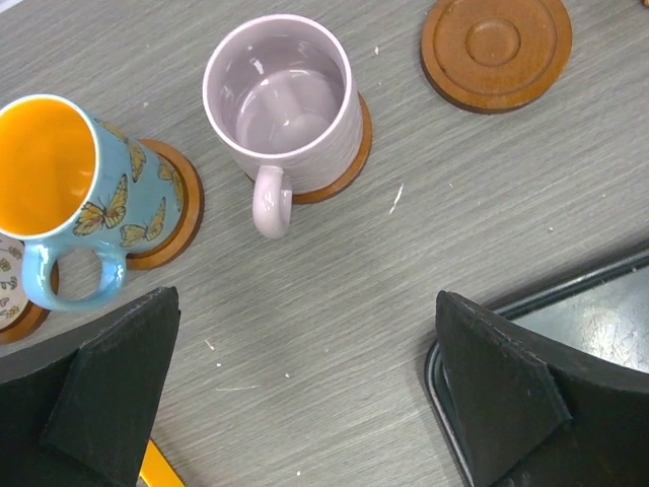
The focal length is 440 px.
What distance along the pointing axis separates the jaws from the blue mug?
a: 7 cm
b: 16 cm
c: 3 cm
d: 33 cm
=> b
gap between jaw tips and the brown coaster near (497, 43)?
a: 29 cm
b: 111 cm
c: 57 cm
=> a
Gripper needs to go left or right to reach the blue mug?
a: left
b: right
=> a
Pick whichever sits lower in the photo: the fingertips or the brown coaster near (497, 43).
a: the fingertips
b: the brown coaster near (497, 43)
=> a
